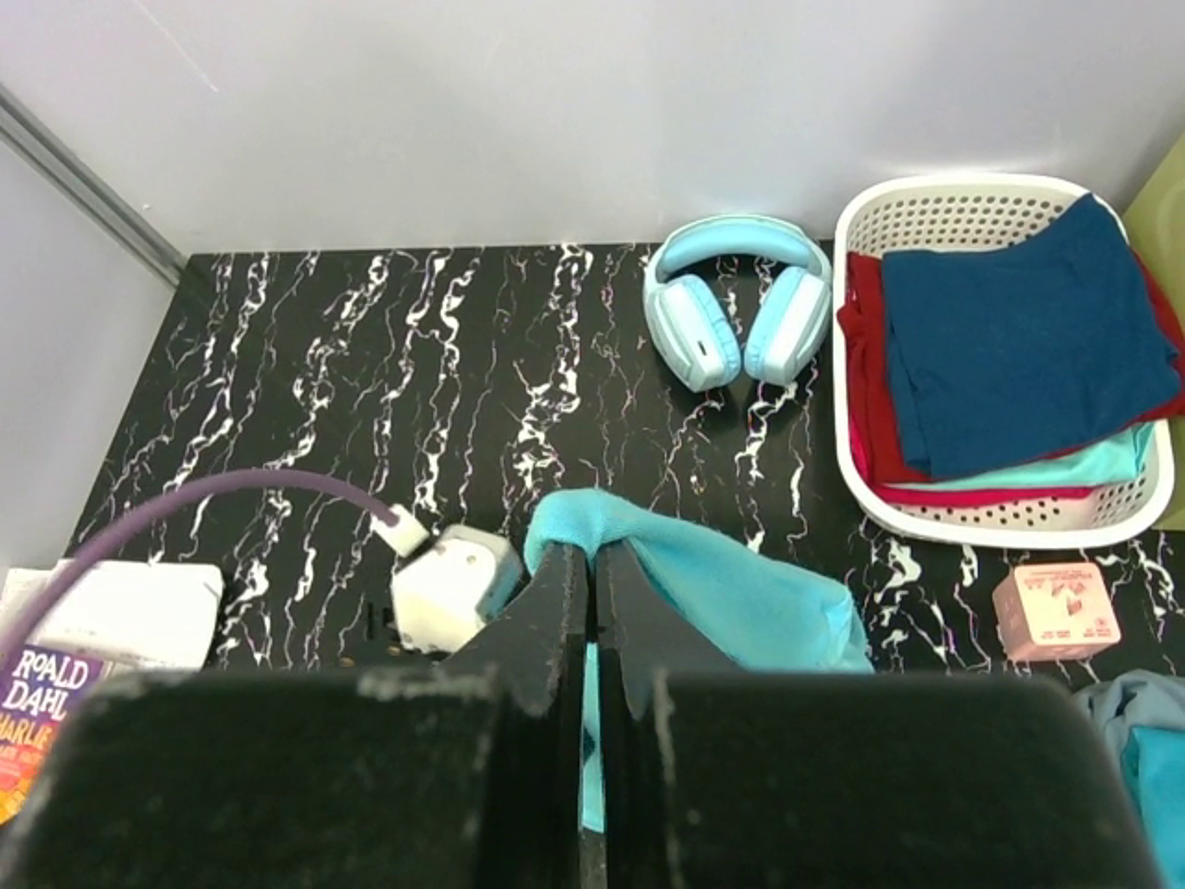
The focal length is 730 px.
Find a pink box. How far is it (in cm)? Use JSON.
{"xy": [1056, 612], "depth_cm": 52.5}
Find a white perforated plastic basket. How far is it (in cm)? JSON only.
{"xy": [982, 212], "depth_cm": 68.7}
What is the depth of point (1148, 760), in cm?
48.0
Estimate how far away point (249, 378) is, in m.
0.820
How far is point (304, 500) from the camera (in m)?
0.740
